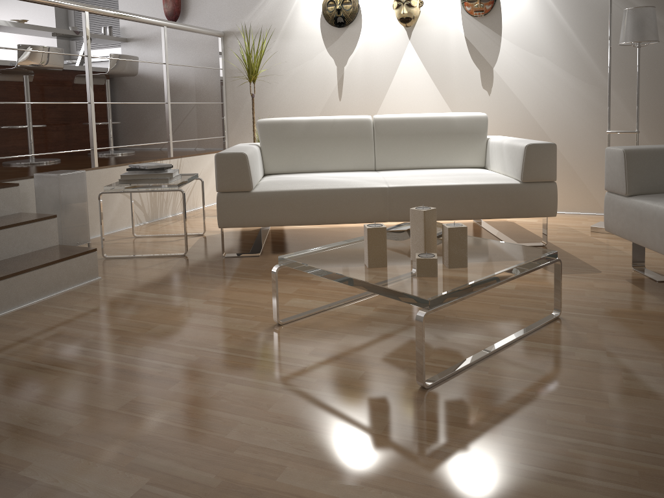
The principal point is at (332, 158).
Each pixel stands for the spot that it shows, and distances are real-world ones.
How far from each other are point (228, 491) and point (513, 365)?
927mm

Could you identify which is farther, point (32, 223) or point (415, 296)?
point (32, 223)

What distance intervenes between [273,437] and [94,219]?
2.71 metres

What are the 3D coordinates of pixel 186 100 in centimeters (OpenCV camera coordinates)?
(-134, -53, 523)

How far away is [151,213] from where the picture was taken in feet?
13.7

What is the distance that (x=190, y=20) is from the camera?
5139 mm

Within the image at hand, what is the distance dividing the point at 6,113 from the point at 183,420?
12.7 ft

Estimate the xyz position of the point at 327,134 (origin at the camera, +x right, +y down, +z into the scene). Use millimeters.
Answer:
(-30, -147, 3532)

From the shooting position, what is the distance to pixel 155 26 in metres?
5.30

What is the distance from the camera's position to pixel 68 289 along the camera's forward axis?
256 centimetres

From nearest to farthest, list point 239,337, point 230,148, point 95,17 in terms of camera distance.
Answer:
point 239,337 → point 230,148 → point 95,17

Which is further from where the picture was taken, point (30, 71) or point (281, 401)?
point (30, 71)

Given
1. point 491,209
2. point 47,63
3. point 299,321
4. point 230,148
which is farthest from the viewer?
point 47,63

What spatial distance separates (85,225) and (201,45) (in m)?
2.38

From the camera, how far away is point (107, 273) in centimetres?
282

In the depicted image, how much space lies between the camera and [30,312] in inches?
90.1

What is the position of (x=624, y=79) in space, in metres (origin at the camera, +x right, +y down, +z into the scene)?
(1.96, -0.53, 3.81)

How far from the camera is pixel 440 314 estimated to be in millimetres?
2131

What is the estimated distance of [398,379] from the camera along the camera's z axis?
1.64 metres

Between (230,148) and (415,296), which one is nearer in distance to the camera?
(415,296)

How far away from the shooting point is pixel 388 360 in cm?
176

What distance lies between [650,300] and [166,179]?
2391mm

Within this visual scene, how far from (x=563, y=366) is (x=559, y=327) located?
32 cm
